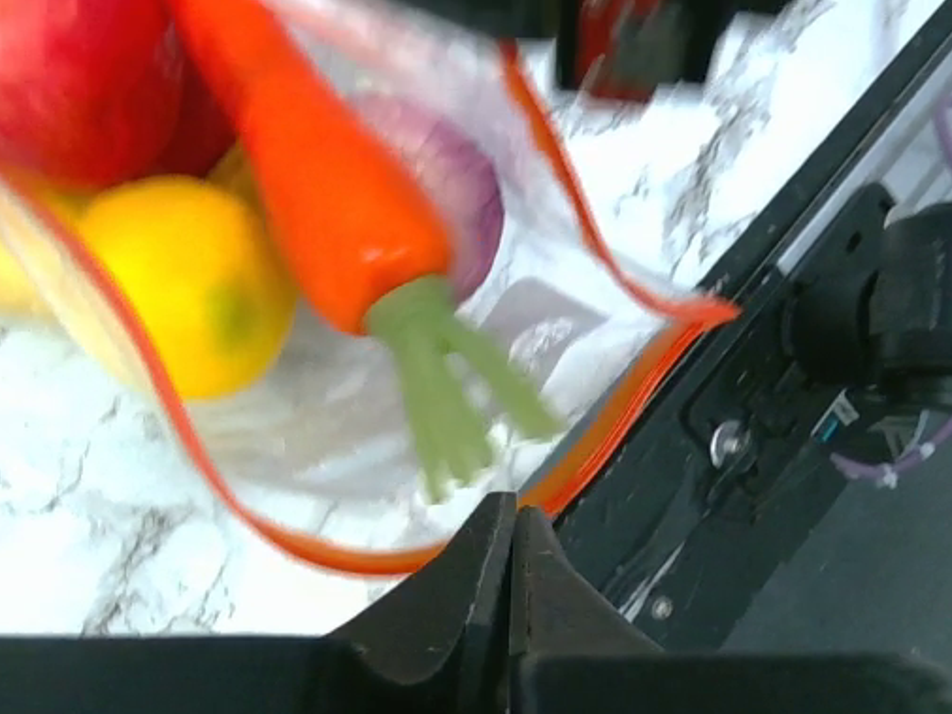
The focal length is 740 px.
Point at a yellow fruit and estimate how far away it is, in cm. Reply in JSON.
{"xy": [183, 243], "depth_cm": 21.7}
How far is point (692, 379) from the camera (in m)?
0.406
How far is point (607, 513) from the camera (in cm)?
39.0
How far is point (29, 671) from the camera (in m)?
0.033
